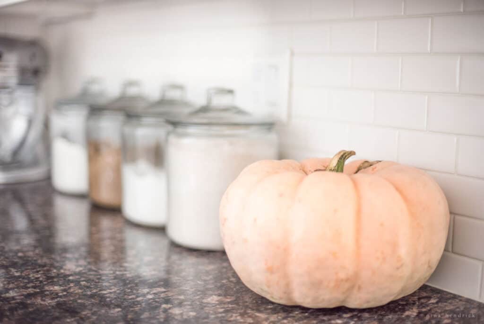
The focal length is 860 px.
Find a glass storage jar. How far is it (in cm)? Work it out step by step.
Position in the image: (210, 165)
Edge pixels: (179, 244), (233, 93)
Size in pixels = √((233 - 179)² + (244 - 93)²) = 160 px
Actual size ≈ 26.0 cm
Distance = focal length · actual size / size in pixels = 860 · 26.0 / 160 = 139.8 cm
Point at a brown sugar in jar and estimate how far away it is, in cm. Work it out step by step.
Position in the image: (105, 174)
Edge pixels: (102, 141), (108, 207)
Size in pixels = √((108 - 102)² + (207 - 141)²) = 66 px
Actual size ≈ 12.9 cm
Distance = focal length · actual size / size in pixels = 860 · 12.9 / 66 = 168.1 cm
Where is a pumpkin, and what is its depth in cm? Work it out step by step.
Position in the image: (334, 230)
Edge pixels: (221, 228), (446, 232)
Size in pixels = √((446 - 221)² + (232 - 228)²) = 225 px
Actual size ≈ 29.7 cm
Distance = focal length · actual size / size in pixels = 860 · 29.7 / 225 = 113.5 cm
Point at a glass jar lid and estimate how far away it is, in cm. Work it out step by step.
Position in the image: (221, 113)
Edge pixels: (167, 118), (273, 121)
Size in pixels = √((273 - 167)² + (121 - 118)²) = 106 px
Actual size ≈ 17.6 cm
Distance = focal length · actual size / size in pixels = 860 · 17.6 / 106 = 142.8 cm
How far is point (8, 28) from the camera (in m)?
2.224
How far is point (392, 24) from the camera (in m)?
1.295
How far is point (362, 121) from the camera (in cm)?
135.2
